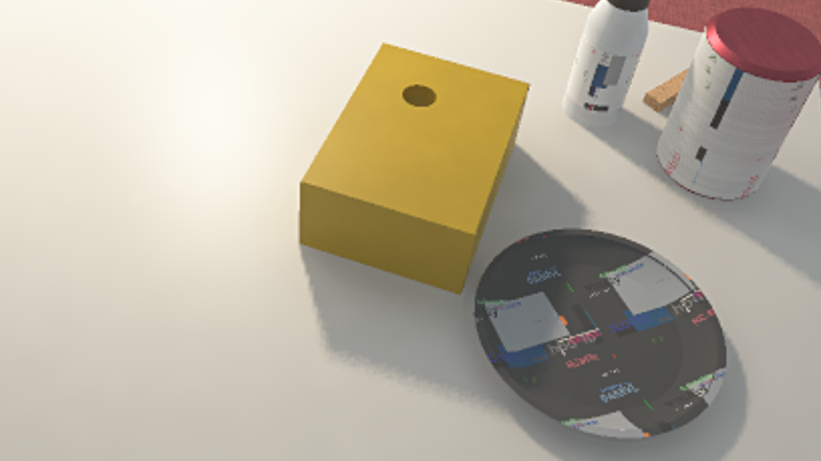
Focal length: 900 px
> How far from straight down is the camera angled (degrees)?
42
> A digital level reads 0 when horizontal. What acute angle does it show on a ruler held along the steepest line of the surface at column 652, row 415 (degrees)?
26
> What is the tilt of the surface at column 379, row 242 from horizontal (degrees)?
90
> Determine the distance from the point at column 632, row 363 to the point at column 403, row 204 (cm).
16
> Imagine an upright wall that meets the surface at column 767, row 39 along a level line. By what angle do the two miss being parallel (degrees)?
90
